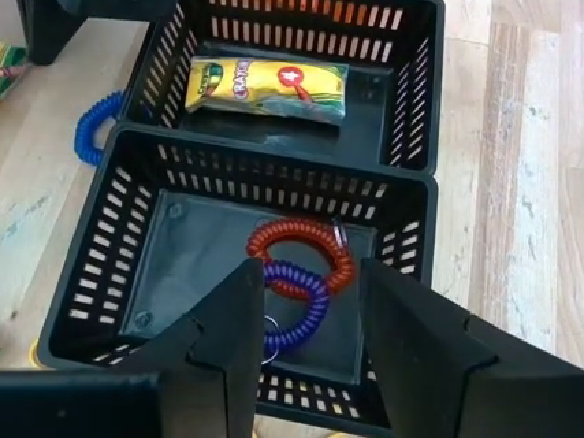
Hey, the gripper's getting a bit close to the black basket @ [250, 14] — which way should it scoot sideways to line up?
left
Compared to the black basket @ [250, 14], is the red coil @ [298, 230] down or up on screen?
down
Given a maximum fingertip travel of 6 centimeters, is the purple coil @ [283, 340] within reach of the gripper? Yes or no?
no
